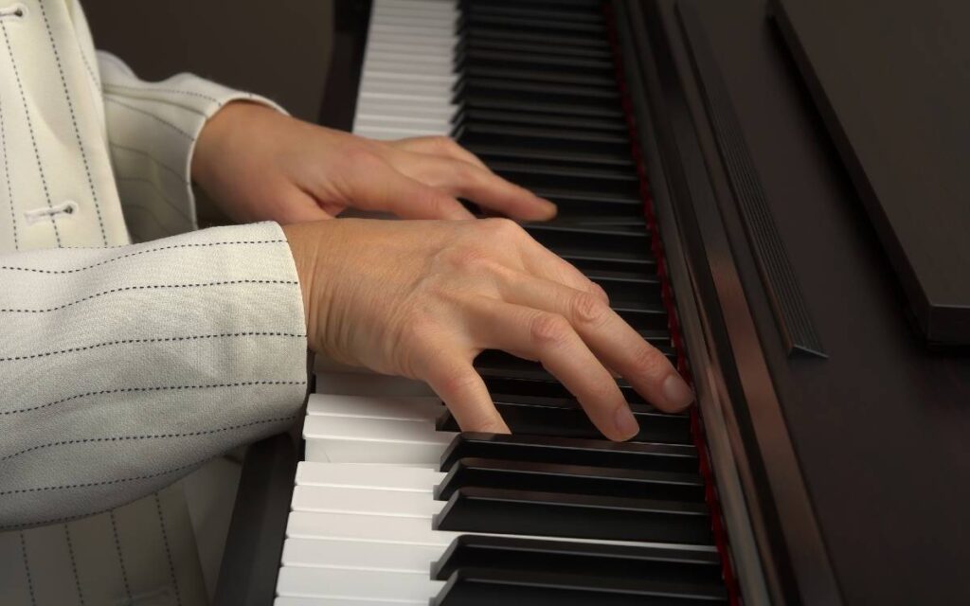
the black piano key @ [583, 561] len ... 9 cm
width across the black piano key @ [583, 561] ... 1 cm
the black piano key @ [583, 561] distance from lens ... 57 cm
